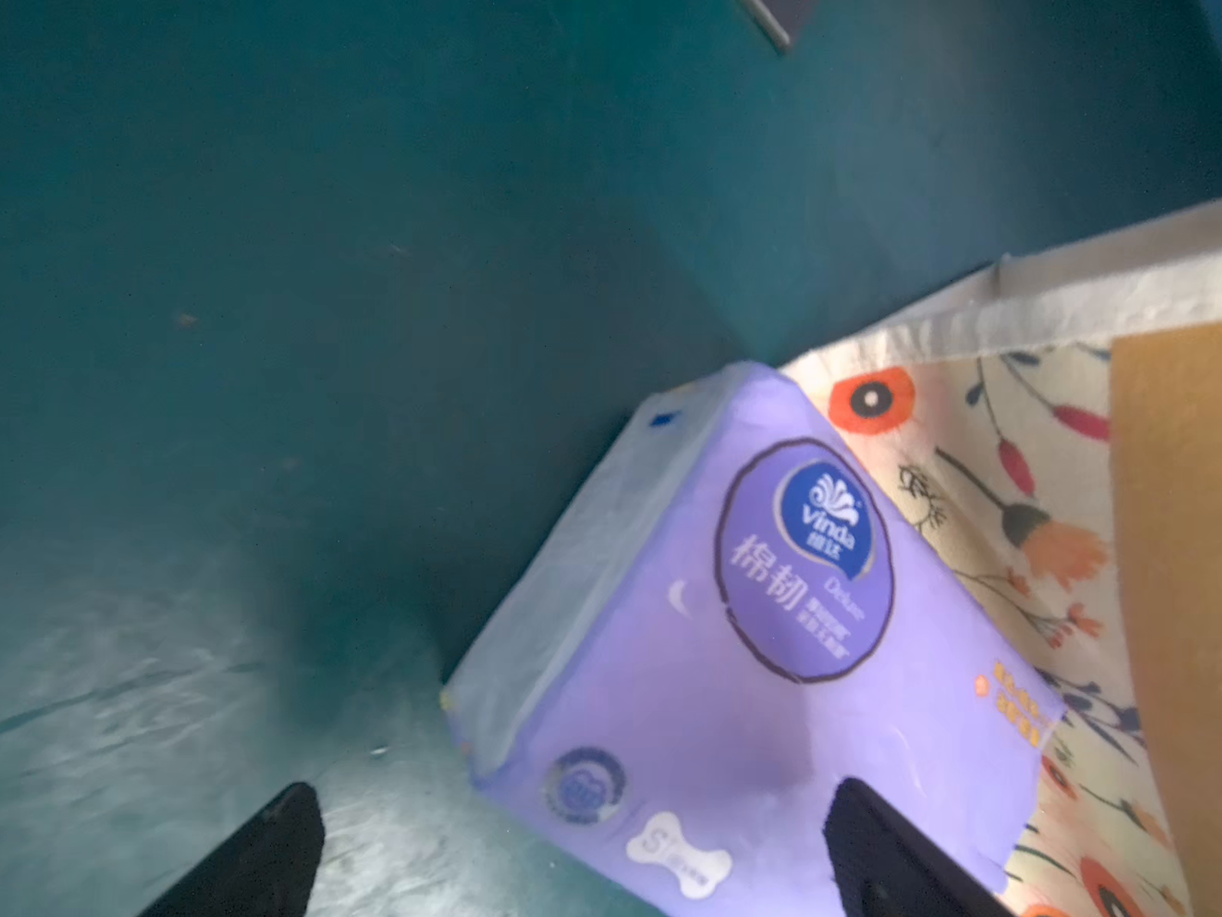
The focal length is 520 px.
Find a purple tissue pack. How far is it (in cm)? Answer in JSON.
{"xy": [734, 643], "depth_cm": 9.6}
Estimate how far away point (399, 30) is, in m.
0.130
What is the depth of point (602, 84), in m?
0.150
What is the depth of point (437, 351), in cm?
13.4
